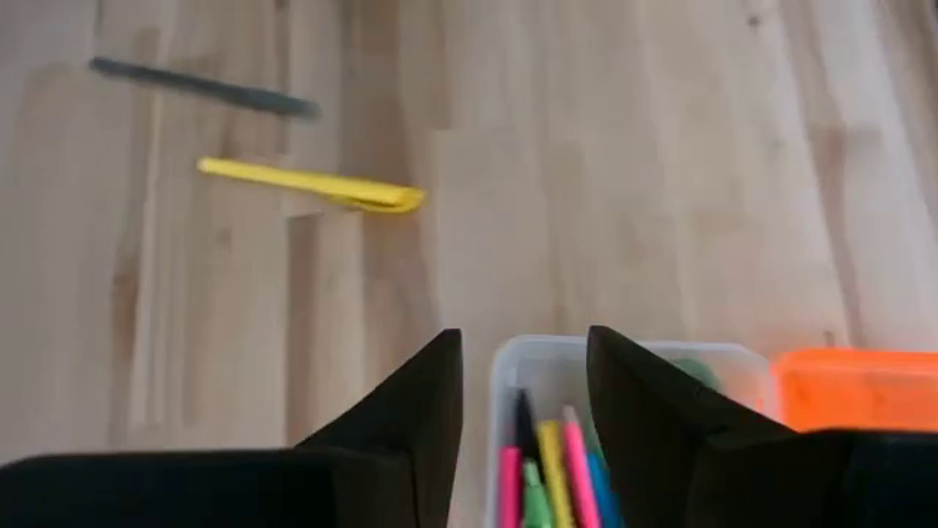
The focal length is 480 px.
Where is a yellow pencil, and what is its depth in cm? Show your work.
Position in the image: (375, 197)
Edges: (199, 167), (418, 204)
Size in pixels = sqrt((418 - 199)^2 + (204 - 167)^2) = 222 px
True size: about 13.4 cm
Depth = focal length * true size / size in pixels = 480 * 13.4 / 222 = 29.0 cm
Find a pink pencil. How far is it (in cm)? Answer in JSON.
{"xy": [578, 467], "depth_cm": 22.5}
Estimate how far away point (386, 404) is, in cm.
6.8
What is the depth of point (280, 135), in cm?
28.6
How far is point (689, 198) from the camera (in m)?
0.272
